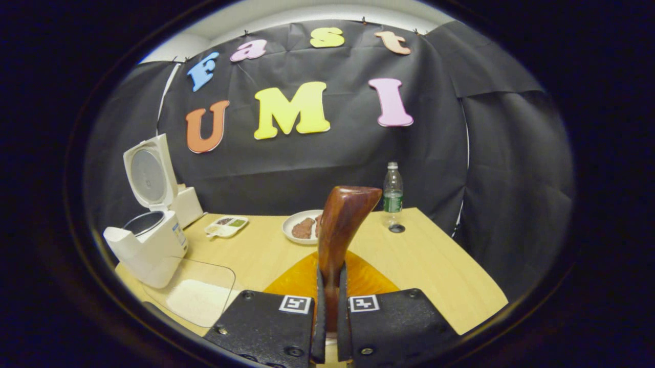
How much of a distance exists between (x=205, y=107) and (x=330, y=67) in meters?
0.694

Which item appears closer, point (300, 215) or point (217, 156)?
point (300, 215)

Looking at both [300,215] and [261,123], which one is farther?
[261,123]

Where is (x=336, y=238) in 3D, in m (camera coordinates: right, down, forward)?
(0.005, 0.032, 0.088)

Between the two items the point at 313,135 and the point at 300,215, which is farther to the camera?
the point at 313,135

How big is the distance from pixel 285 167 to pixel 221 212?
0.445 metres

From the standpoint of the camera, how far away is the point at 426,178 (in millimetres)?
696

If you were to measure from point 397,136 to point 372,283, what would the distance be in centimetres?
71.5

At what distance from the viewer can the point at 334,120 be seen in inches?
25.76

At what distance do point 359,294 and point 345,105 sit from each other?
743 mm

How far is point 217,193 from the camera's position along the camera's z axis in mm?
696

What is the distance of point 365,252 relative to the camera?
1.215 feet

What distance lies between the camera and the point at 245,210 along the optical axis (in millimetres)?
729

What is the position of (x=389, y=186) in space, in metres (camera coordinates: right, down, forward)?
(0.181, -0.005, 0.457)

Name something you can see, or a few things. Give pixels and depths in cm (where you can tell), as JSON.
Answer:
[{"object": "dark wooden spoon", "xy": [342, 220], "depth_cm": 8.4}, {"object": "white toaster", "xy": [188, 205], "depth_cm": 51.7}, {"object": "small dish", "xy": [225, 225], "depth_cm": 52.7}, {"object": "water bottle", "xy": [393, 197]}, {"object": "open cooker", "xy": [148, 245]}, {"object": "table", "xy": [435, 276], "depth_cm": 23.2}]

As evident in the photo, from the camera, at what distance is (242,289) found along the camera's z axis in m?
0.240

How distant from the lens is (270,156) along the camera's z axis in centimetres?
68.3

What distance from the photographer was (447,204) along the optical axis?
72.5cm
